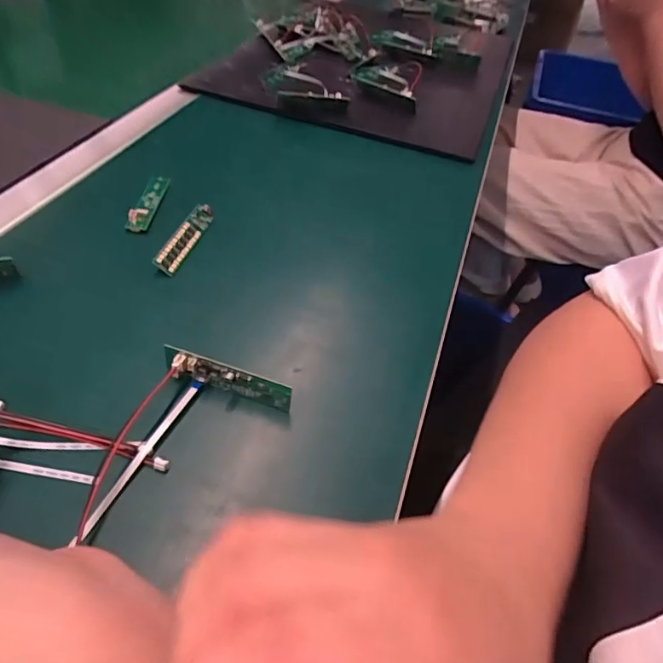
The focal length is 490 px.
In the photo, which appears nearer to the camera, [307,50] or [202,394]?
[202,394]

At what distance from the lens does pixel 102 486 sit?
0.260m

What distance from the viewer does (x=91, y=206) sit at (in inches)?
16.95

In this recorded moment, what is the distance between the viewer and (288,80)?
614mm

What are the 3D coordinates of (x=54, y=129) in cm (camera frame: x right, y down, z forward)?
(-31.4, -22.8, 55.9)

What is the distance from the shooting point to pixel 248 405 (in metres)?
0.305

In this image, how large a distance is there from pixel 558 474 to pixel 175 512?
0.187 m

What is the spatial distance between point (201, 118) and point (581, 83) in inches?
37.47

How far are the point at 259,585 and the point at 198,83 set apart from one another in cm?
60.4

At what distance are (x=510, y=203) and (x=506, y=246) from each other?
8.3 cm

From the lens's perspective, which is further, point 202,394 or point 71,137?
point 71,137

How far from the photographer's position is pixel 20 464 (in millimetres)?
263

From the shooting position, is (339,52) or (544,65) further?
(544,65)

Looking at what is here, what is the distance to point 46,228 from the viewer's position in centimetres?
40.2

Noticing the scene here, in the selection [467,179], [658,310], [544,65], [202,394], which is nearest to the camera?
[658,310]

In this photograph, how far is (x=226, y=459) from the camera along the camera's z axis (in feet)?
0.925

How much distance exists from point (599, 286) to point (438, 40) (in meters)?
0.632

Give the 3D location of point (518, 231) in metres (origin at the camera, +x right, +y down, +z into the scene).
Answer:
(0.332, -0.178, 0.879)

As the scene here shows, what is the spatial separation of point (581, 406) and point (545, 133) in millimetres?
893

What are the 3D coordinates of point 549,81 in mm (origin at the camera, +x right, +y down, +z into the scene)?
(495, -569, 1126)

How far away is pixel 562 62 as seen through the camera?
1210 mm

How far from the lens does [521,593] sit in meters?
0.166

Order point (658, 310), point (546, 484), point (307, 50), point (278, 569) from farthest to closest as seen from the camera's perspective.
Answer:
point (307, 50)
point (658, 310)
point (546, 484)
point (278, 569)
